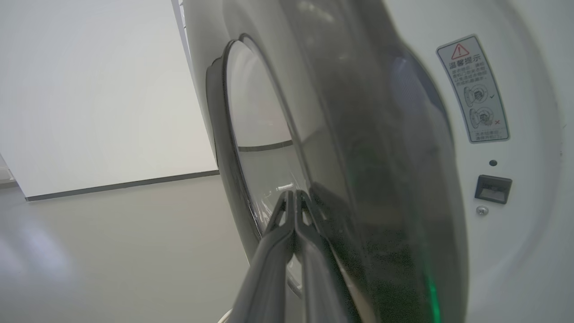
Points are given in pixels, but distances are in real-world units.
Input: Measure how far the point at (458, 54) and the point at (227, 270) are from each other. Reply in plain English.
Output: The Euclidean distance from the point at (458, 54) to the point at (227, 270) measures 779 millimetres.
Input: What's the camera's distance to the point at (133, 222)? Reply in plain English.
Output: The distance between the lens and the point at (133, 222) is 1023 millimetres.
Input: Is the point at (458, 54) in excess of 300 millimetres from the lens? Answer yes or no.
Output: No.
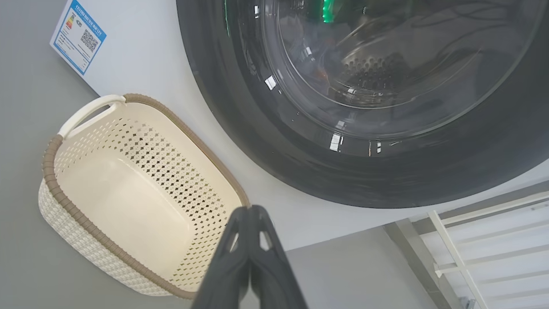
Input: Measure how far the point at (329, 151) and the point at (276, 183) are from each other. Reply in plain English.
Output: The Euclidean distance from the point at (329, 151) to the point at (276, 183) measures 142 millimetres.
Input: What's the camera's distance to the point at (276, 183)? Reply in plain English.
Output: The distance between the lens and the point at (276, 183) is 509 millimetres.
Input: Is the point at (47, 100) in excess of 800 millimetres from the lens? Answer yes or no.
Output: No.
